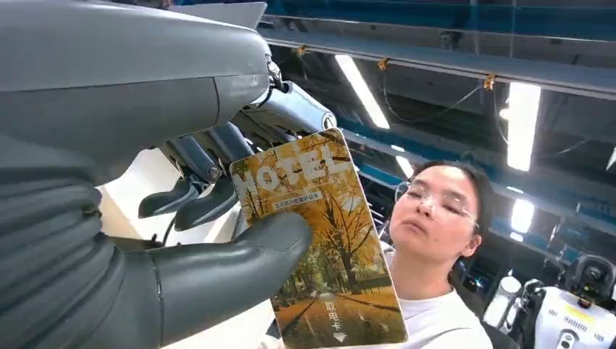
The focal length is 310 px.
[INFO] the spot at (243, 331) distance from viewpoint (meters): 0.466
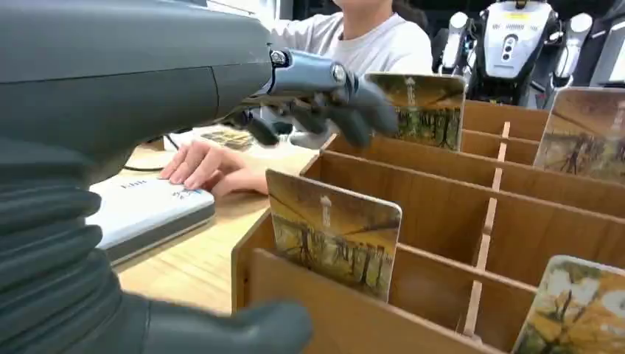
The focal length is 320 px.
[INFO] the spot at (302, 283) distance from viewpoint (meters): 0.143
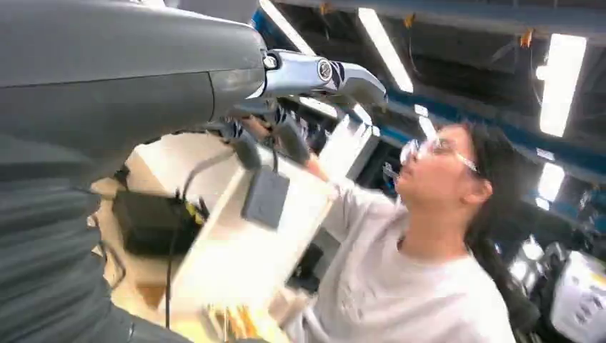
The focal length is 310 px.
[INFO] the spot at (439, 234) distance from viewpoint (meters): 0.508
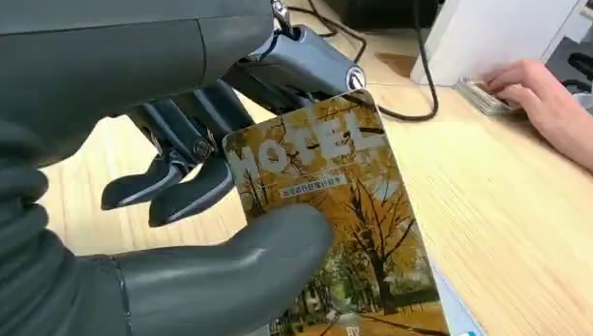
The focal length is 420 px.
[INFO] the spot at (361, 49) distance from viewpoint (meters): 0.458
